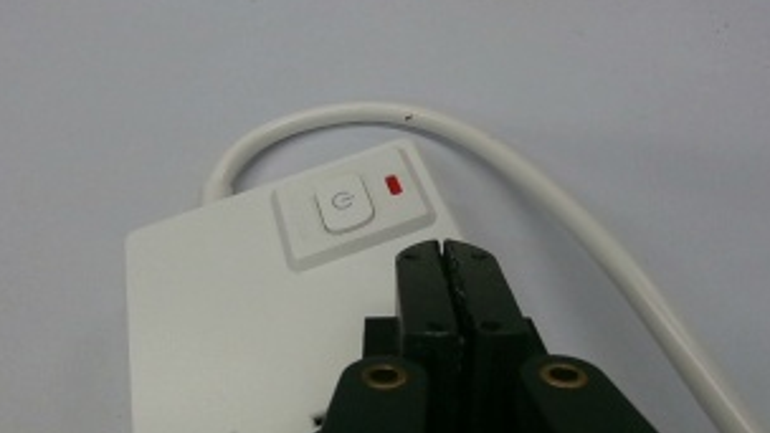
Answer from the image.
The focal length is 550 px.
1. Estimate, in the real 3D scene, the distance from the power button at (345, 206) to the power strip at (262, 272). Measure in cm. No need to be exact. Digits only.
3
